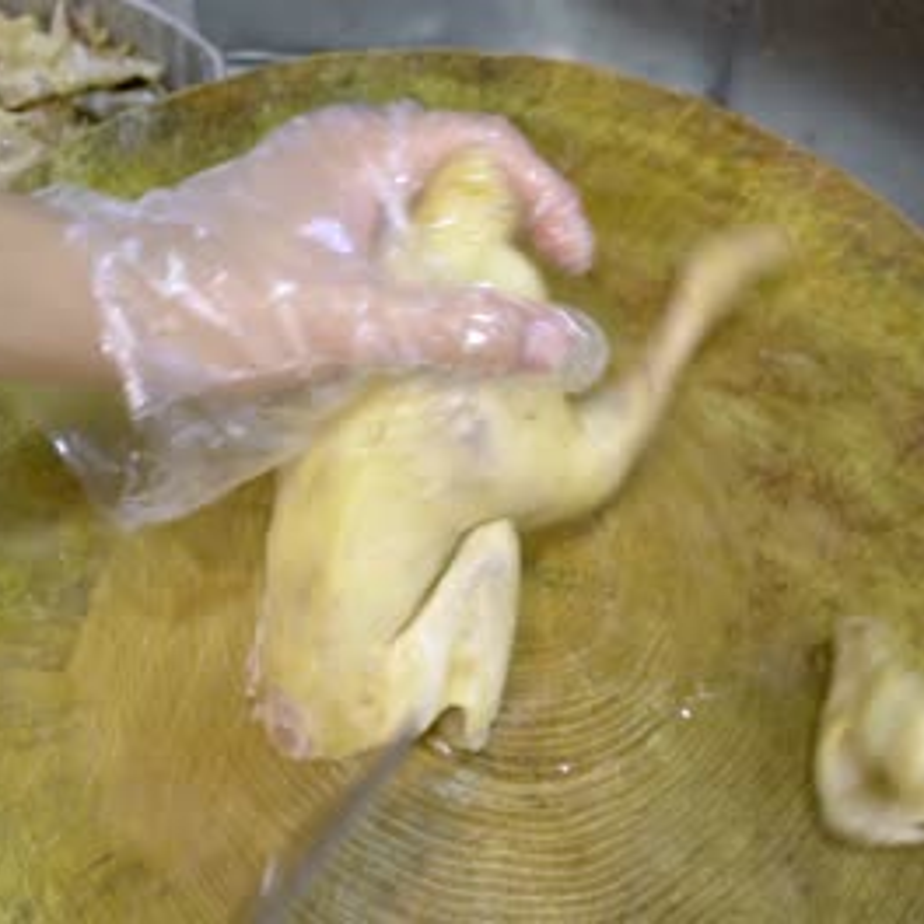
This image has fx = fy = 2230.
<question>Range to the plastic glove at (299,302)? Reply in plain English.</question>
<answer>The plastic glove at (299,302) sits 660 millimeters from the camera.</answer>
